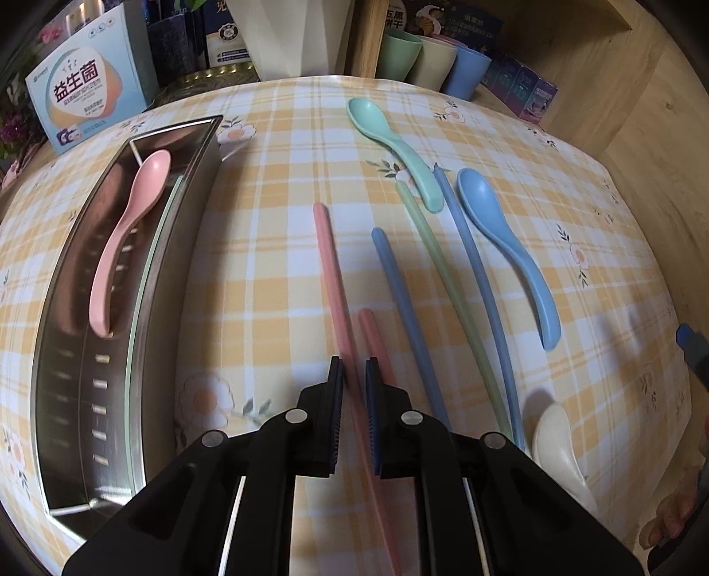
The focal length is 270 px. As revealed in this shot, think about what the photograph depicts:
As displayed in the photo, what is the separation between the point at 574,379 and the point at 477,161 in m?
0.218

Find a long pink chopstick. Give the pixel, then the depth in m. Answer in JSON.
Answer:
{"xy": [330, 265], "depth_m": 0.155}

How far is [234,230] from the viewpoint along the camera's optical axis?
159 millimetres

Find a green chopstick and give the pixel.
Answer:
(142, 283)

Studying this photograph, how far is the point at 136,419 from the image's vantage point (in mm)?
71

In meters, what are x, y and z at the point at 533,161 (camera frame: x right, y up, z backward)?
(0.234, 0.172, -0.265)

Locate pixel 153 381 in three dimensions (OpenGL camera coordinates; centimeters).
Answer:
(-8.5, -3.7, -9.0)

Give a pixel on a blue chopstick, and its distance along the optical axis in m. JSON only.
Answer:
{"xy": [399, 292], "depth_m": 0.151}

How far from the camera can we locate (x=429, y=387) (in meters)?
0.129

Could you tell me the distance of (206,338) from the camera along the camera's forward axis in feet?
0.420

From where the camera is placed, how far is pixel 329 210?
0.174m

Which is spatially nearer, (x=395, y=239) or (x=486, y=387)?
(x=486, y=387)

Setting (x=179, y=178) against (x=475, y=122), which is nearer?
(x=179, y=178)

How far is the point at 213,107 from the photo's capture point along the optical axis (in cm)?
23.2

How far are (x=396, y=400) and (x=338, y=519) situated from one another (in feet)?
0.247

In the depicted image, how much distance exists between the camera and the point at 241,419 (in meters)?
0.113

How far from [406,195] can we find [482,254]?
6.8 centimetres

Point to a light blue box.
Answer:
(89,92)

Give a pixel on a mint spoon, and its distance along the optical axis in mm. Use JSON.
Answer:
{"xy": [390, 142], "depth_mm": 195}

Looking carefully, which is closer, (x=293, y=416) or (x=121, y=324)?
(x=293, y=416)

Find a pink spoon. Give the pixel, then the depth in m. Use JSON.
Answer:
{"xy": [148, 184], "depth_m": 0.151}

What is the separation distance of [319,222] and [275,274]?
0.046 metres

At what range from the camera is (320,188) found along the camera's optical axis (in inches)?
7.19
